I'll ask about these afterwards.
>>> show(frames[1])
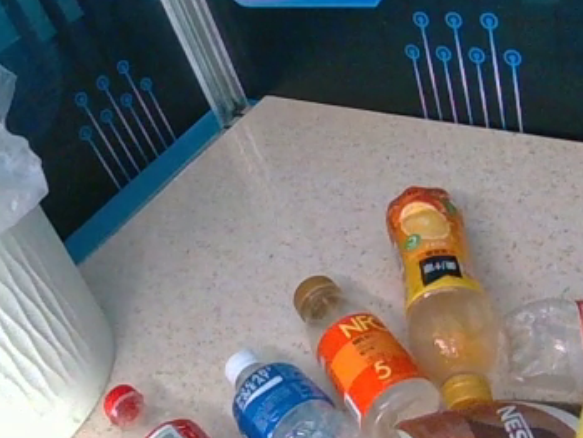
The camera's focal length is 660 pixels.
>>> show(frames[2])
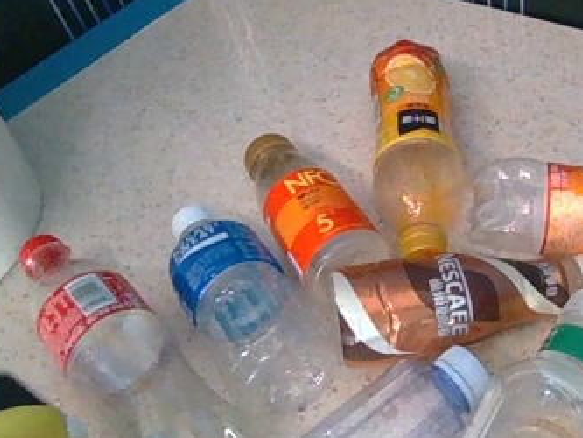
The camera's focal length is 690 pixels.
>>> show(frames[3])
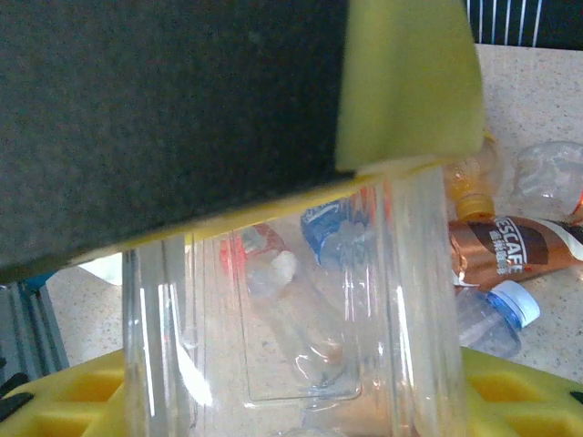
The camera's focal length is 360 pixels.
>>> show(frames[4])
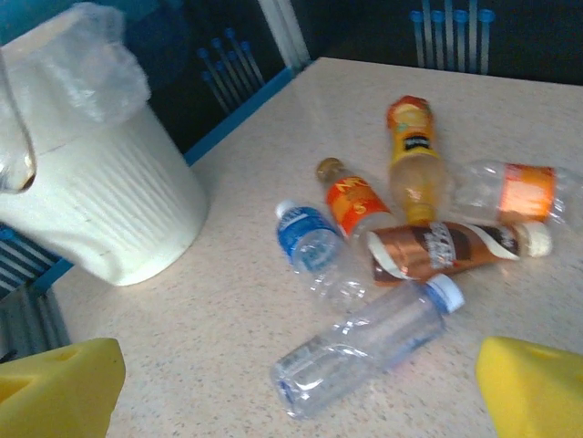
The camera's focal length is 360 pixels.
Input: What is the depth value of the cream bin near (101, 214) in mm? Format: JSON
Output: {"value_mm": 432}
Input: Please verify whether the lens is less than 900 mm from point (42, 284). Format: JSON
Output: {"value": true}
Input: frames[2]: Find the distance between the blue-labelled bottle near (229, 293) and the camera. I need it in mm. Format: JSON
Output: {"value_mm": 406}
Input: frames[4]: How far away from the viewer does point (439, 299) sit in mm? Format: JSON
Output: {"value_mm": 310}
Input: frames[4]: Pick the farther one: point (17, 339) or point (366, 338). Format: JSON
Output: {"value": "point (17, 339)"}
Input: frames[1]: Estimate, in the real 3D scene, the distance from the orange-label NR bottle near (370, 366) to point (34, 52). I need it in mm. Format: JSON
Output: {"value_mm": 534}
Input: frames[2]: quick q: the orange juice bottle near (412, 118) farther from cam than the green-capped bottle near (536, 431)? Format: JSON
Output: {"value": true}
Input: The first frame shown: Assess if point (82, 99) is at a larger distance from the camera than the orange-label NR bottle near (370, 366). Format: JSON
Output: {"value": true}
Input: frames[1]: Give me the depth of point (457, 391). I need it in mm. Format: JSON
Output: {"value_mm": 442}
